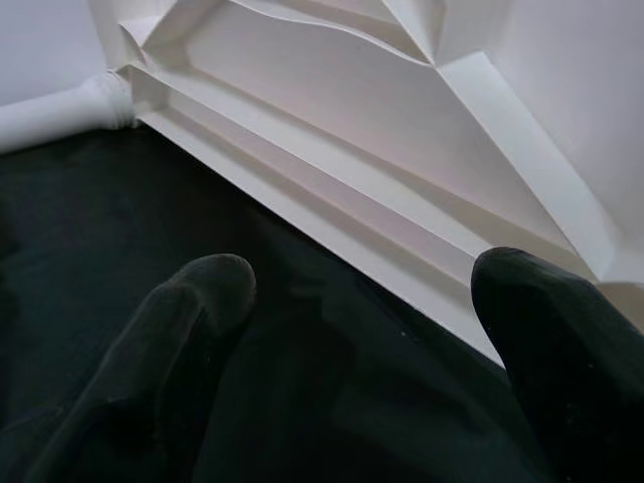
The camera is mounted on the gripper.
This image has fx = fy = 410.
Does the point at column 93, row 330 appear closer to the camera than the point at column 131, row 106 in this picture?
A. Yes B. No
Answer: A
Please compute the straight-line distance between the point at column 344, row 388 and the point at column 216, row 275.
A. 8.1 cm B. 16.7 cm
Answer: B
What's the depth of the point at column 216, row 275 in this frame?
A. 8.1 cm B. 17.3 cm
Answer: A
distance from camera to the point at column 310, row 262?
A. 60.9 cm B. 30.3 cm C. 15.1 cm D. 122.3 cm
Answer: B
